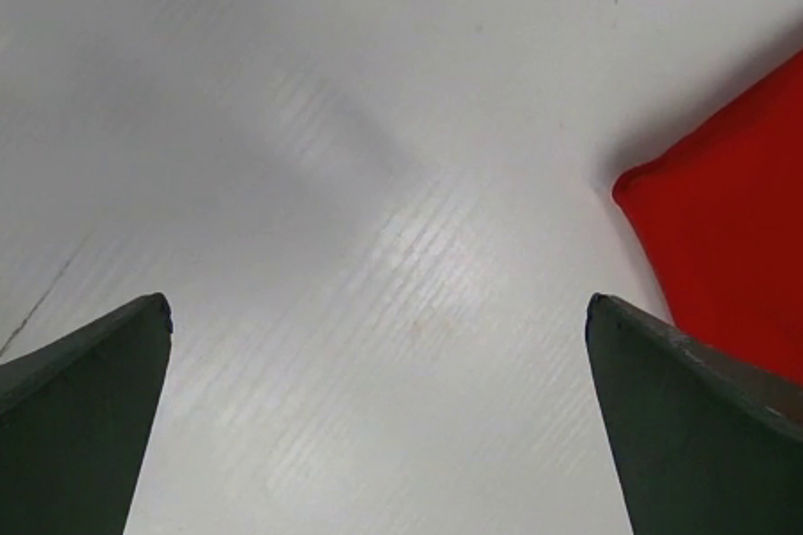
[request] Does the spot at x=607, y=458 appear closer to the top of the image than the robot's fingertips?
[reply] no
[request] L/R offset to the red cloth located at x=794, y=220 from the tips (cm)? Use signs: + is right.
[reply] 15.9
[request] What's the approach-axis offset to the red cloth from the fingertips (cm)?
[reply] 9.0
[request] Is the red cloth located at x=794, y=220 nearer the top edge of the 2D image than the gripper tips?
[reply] yes
